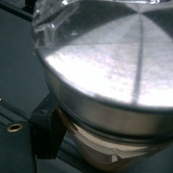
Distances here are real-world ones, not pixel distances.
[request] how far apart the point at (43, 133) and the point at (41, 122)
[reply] 5mm
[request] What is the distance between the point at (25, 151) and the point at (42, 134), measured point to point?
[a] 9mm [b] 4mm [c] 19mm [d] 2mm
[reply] [c] 19mm
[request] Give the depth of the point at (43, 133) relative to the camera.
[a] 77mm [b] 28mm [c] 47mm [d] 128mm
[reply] [a] 77mm
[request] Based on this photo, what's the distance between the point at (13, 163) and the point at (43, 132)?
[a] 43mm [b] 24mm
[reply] [b] 24mm
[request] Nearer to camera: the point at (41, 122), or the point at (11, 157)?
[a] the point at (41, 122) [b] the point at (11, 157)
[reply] [b] the point at (11, 157)
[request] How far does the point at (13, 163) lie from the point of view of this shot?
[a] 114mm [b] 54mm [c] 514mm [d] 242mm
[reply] [b] 54mm
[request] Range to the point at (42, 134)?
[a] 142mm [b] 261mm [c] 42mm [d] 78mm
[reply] [d] 78mm
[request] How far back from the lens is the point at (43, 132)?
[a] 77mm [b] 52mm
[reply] [a] 77mm
